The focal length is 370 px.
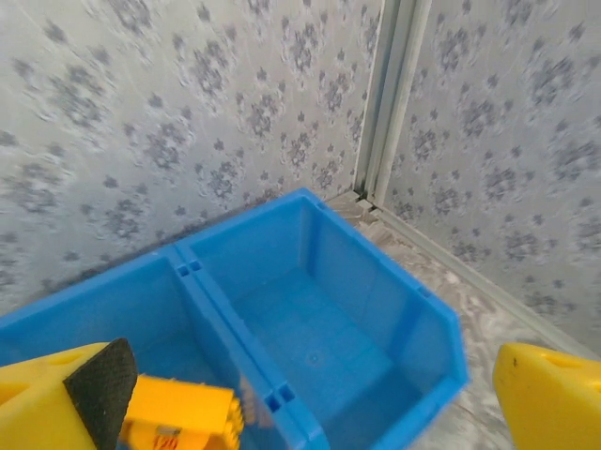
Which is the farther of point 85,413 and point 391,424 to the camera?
point 391,424

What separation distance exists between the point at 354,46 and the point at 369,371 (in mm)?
378

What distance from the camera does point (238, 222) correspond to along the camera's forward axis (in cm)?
35.9

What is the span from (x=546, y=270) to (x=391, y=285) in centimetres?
25.9

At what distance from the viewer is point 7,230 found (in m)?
0.309

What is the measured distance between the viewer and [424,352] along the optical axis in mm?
329

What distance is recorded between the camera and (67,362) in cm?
7.8

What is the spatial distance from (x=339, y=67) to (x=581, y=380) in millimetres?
449

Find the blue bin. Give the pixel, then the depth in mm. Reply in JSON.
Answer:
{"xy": [441, 346], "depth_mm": 308}

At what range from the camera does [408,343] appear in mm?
343

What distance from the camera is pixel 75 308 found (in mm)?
292

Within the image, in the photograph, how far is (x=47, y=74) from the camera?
0.268m

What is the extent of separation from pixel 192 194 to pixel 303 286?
0.548 ft

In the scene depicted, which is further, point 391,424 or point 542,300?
point 542,300

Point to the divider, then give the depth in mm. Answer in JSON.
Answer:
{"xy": [225, 328], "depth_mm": 274}

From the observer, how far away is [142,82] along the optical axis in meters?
0.315

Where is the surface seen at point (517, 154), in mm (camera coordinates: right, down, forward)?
(250, -84, 429)

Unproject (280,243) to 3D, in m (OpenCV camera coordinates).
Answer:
(-0.028, 0.020, 0.414)

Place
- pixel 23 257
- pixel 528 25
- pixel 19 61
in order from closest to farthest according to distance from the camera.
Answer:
pixel 19 61 < pixel 23 257 < pixel 528 25
